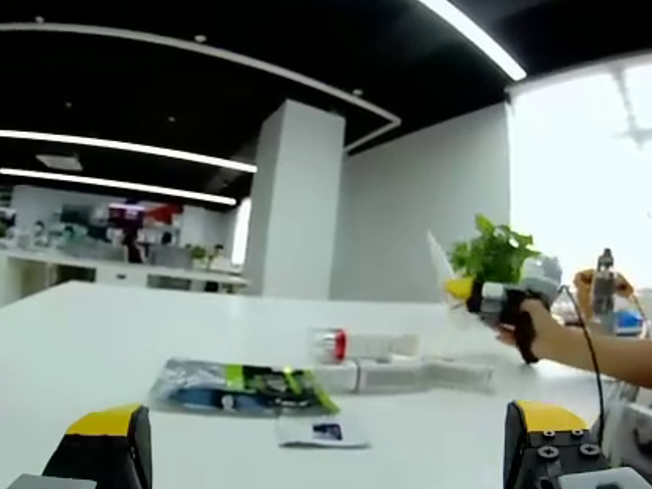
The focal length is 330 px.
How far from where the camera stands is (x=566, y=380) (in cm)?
33.8

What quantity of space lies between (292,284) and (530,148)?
97.04 inches

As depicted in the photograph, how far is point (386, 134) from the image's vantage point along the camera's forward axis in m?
3.906

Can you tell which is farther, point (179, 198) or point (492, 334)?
point (179, 198)

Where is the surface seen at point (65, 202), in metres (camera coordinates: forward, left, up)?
(4.448, 4.529, 0.775)

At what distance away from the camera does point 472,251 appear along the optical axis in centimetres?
111.0

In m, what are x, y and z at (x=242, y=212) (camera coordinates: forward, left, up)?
(5.224, 1.345, 0.521)

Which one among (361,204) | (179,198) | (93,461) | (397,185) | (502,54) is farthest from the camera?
(179,198)

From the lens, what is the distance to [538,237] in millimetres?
2194

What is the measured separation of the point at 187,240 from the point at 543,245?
4.907m

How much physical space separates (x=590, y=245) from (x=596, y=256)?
9.4cm

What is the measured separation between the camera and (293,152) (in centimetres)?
315.2

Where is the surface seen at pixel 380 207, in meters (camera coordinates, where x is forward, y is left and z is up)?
(3.882, -0.638, 0.435)

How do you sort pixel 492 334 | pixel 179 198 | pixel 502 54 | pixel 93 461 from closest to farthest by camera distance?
pixel 93 461, pixel 492 334, pixel 502 54, pixel 179 198

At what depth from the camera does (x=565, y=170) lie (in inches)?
79.93

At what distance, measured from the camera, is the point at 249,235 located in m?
3.384

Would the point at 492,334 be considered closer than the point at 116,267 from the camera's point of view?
Yes

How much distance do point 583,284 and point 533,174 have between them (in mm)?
1690

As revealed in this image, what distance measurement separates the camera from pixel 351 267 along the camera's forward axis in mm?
4149

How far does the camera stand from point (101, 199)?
4.772 metres

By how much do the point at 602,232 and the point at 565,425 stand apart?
250.8 centimetres

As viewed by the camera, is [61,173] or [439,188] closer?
[439,188]

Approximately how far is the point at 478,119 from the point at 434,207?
3.216 ft
